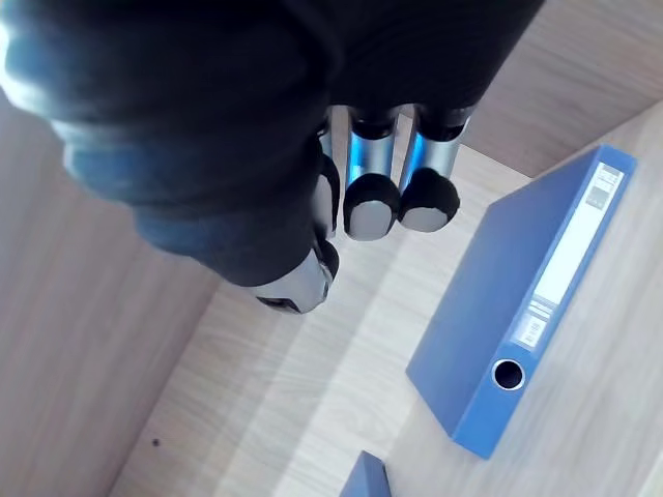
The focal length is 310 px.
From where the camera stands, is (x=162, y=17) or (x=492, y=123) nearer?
(x=162, y=17)

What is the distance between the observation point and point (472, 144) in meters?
0.464

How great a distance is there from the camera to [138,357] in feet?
1.247

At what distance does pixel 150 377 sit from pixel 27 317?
22.3 centimetres

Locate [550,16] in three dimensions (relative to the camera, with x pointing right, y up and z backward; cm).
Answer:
(20.4, 21.9, -27.1)

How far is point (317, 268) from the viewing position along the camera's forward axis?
0.098m

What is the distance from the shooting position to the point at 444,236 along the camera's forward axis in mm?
504

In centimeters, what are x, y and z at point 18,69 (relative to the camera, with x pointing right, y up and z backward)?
(-4.3, 2.7, -4.3)

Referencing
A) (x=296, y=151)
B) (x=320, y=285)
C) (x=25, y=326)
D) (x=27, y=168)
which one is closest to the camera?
(x=296, y=151)

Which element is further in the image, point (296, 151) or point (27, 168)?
point (27, 168)

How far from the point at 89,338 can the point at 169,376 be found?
17.7 cm

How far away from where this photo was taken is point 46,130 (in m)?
0.189

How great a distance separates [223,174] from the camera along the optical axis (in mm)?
51

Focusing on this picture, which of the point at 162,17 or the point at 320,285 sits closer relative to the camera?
the point at 162,17

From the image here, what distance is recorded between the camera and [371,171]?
0.434 feet

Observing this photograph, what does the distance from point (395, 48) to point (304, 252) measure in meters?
0.052

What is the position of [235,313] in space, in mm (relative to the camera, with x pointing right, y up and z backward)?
(-137, -83, -494)

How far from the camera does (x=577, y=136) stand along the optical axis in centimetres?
37.3

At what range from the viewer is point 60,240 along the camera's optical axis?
8.90 inches

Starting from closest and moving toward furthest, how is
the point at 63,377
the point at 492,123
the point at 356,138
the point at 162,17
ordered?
1. the point at 162,17
2. the point at 356,138
3. the point at 63,377
4. the point at 492,123

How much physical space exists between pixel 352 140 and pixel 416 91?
4.5 centimetres

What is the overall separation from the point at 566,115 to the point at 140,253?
0.493 meters

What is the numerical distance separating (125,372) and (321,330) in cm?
26.3
